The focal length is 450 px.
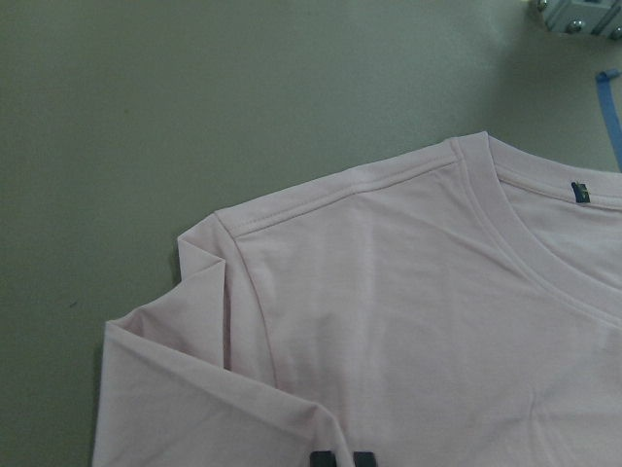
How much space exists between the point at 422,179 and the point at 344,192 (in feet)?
0.142

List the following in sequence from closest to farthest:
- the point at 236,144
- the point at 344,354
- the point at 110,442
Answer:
the point at 110,442 → the point at 344,354 → the point at 236,144

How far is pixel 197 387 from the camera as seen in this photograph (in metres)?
0.177

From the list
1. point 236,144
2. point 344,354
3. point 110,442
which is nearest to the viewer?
point 110,442

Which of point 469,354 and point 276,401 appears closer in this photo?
point 276,401

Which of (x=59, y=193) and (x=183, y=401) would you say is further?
(x=59, y=193)

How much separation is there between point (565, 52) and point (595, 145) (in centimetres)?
7.2

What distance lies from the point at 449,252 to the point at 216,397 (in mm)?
126

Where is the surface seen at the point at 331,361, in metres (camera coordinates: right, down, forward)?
(0.009, 0.053, 0.192)

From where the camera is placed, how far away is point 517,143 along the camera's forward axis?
0.256 metres

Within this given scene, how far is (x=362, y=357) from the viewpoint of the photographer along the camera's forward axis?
0.195 m

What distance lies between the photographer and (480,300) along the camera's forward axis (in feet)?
0.700

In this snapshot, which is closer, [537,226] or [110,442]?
[110,442]

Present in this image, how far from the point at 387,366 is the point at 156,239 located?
0.382ft

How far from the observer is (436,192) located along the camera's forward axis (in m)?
0.235

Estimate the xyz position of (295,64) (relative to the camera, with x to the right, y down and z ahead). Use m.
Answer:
(-0.009, -0.097, 0.257)

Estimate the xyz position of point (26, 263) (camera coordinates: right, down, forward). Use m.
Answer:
(-0.121, 0.012, 0.192)

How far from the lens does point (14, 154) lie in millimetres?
211

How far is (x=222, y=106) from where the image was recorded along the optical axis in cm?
23.8

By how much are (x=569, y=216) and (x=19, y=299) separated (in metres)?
0.265

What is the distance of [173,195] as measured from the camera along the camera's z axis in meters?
0.214

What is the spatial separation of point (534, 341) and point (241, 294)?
0.136 meters

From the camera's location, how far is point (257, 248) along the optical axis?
0.208 metres
